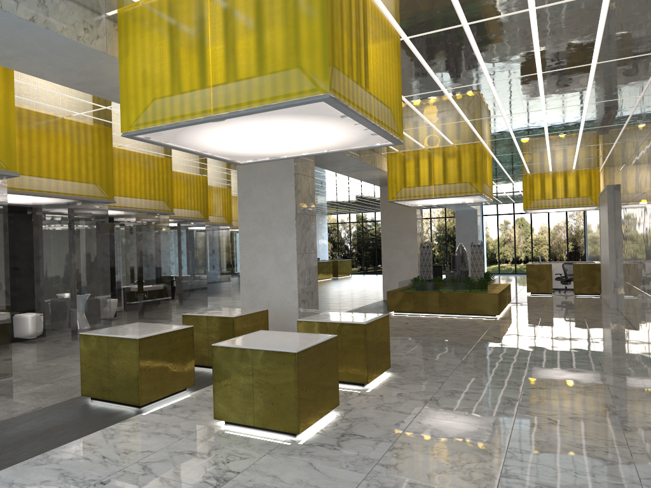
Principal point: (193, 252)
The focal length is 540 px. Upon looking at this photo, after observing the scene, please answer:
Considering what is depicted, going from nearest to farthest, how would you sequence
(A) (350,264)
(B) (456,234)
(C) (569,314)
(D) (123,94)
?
(D) (123,94) → (C) (569,314) → (B) (456,234) → (A) (350,264)

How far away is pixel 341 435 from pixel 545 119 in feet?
42.6

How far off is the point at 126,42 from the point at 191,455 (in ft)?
18.3

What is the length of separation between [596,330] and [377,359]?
9.54 metres

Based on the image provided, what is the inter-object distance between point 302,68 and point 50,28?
329cm

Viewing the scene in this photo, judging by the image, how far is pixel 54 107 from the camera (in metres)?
12.6

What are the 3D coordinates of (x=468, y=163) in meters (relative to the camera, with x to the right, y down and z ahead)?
(9.27, -2.99, 18.29)

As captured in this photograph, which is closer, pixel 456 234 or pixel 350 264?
pixel 456 234

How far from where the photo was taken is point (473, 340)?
14060mm

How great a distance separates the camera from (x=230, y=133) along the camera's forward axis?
782 cm

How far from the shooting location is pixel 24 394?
9671 millimetres

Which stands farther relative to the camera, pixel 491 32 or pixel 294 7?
pixel 491 32

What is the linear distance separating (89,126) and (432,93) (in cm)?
827

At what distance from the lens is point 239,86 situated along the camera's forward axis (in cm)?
664

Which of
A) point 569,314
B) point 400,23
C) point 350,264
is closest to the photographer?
point 400,23

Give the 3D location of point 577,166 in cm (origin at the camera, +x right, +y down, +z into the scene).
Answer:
(1732, -385, 2446)

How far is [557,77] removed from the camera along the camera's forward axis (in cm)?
1129

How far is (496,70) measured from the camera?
35.2 ft

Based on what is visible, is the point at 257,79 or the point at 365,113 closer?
the point at 257,79

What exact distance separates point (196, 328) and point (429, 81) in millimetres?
7095

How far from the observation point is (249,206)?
14.1 m

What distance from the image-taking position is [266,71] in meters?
6.43

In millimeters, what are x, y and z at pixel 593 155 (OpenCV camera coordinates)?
(15771, -3821, 21384)
